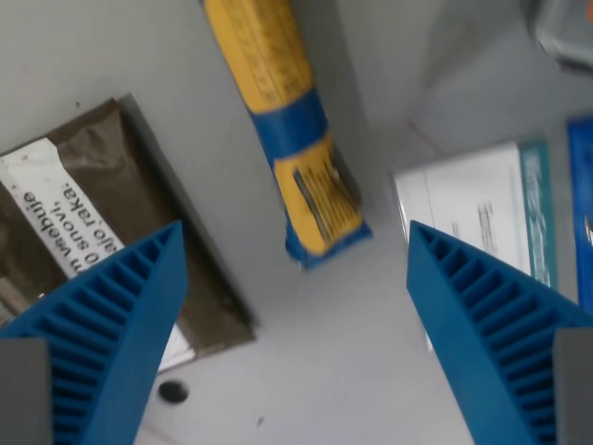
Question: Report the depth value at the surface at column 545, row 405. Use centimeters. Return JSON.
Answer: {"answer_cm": 9.3}

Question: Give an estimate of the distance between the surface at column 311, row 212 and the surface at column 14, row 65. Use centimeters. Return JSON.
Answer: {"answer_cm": 15.0}

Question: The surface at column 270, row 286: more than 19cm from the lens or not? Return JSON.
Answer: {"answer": true}

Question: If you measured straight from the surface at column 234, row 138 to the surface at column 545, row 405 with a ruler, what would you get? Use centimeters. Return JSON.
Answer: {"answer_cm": 20.3}

